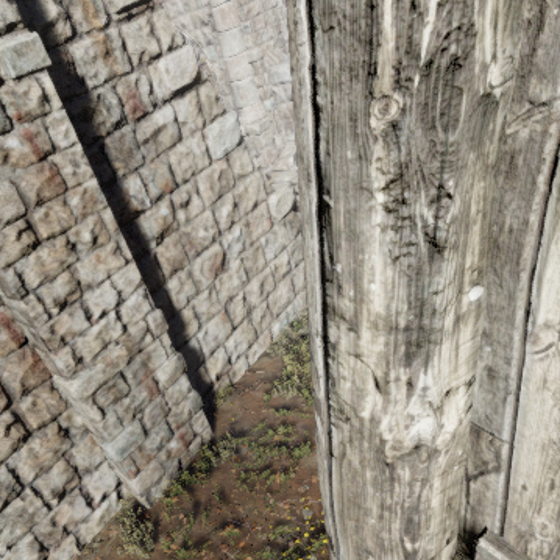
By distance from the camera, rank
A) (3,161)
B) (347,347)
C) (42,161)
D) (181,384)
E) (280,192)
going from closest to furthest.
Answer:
1. (347,347)
2. (3,161)
3. (42,161)
4. (181,384)
5. (280,192)

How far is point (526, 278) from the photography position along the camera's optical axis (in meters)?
1.33

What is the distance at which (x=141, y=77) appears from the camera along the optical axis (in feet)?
17.9

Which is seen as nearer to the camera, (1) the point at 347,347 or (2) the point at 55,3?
(1) the point at 347,347

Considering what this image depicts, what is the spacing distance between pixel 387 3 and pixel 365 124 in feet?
0.72

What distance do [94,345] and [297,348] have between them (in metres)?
3.65

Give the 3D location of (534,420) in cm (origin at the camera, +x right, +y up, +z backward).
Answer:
(69, -39, -150)

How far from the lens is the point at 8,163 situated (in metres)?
3.97

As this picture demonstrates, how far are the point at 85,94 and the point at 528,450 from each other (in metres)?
4.92

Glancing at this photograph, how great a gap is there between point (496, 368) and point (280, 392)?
586cm

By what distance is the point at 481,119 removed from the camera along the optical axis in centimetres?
113

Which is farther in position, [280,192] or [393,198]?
[280,192]

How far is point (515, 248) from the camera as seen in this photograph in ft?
4.30

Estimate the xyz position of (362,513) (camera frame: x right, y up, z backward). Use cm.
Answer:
(29, -85, -184)

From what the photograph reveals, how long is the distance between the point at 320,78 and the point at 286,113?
1376 cm

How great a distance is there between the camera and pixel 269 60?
13549 millimetres

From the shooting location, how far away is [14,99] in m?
3.96

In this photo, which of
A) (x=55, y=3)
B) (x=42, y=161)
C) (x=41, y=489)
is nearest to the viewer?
(x=42, y=161)

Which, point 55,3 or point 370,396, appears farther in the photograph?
point 55,3

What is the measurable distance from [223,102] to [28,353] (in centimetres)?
1204

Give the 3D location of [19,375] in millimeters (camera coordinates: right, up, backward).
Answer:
(-2648, -969, -4685)

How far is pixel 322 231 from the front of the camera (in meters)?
1.31

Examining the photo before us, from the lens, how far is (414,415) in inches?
59.3
